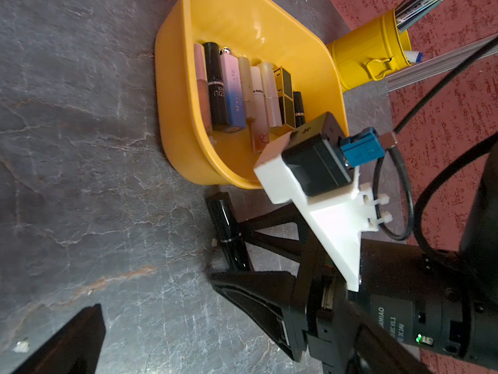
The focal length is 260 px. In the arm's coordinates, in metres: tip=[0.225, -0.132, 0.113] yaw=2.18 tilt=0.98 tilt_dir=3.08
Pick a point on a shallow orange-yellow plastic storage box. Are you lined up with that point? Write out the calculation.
Shallow orange-yellow plastic storage box: pixel (223, 11)
Spot straight below the gripper: (111, 284)
Error right in the picture ≈ 0.062 m
Error up in the picture ≈ 0.215 m
Picture right, in the arm's axes = (cos(yaw), sin(yaw)) = (cos(2.18), sin(2.18)) = (-0.572, 0.820)
Picture up, in the arm's axes = (-sin(yaw), cos(yaw)) = (-0.820, -0.572)
Move = error right × picture right + error up × picture up = 0.062 × (-0.572, 0.820) + 0.215 × (-0.820, -0.572) = (-0.212, -0.072) m
New position = tip + move = (0.225, -0.132) + (-0.212, -0.072) = (0.013, -0.204) m
Length of the move = √((-0.212)² + (-0.072)²) = 0.224 m
Lined up (within 0.02 m)? 0.224 ≥ 0.02, so no
